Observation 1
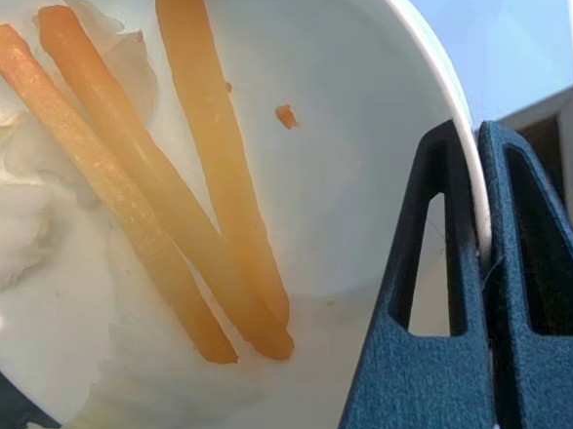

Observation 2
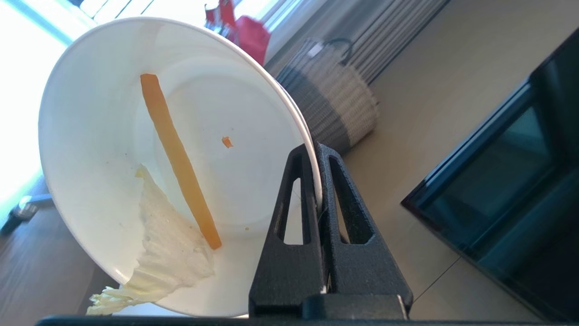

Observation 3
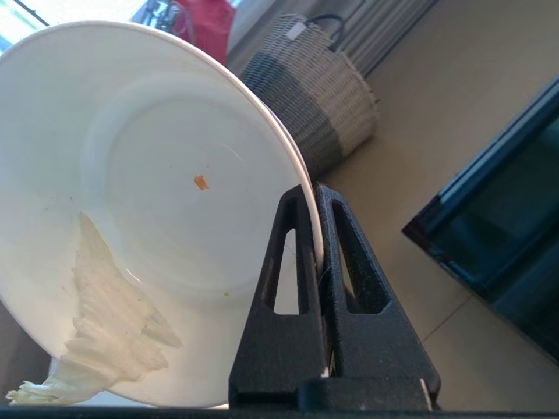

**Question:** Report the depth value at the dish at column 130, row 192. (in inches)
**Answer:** 6.8

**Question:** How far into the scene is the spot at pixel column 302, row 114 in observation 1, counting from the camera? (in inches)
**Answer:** 6.5

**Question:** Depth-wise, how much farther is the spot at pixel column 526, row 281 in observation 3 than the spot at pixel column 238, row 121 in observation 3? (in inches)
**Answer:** 16.0

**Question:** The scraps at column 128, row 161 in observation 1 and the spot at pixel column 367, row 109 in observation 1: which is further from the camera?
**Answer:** scraps at column 128, row 161 in observation 1

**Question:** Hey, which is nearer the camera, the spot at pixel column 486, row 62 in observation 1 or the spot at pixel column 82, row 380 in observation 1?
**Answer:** spot at pixel column 82, row 380 in observation 1

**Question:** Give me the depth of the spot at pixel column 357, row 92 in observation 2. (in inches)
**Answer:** 37.5

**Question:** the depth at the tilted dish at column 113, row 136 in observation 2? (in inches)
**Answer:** 6.3

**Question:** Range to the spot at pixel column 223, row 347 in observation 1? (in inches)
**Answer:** 7.4

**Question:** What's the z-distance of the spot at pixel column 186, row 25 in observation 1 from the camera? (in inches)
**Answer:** 6.4

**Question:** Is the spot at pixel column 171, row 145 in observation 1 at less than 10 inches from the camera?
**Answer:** yes

